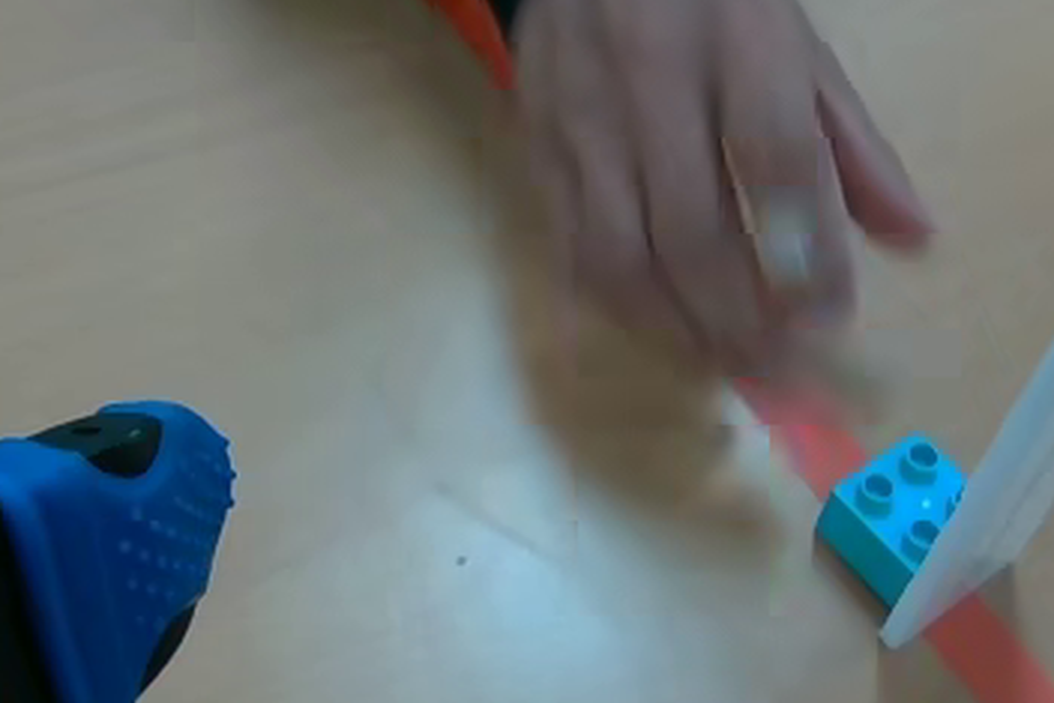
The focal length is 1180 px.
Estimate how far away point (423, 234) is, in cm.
34.0
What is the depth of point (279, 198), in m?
0.344
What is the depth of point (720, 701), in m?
0.270
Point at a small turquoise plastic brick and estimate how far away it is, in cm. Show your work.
Position in the image: (893, 510)
Edge pixels: (850, 570), (929, 444)
Size in pixels = √((929 - 850)² + (570 - 444)²) = 149 px
Real size ≈ 3.7 cm
Distance from the camera = focal length × real size / size in pixels = 1180 × 3.7 / 149 = 29.3 cm
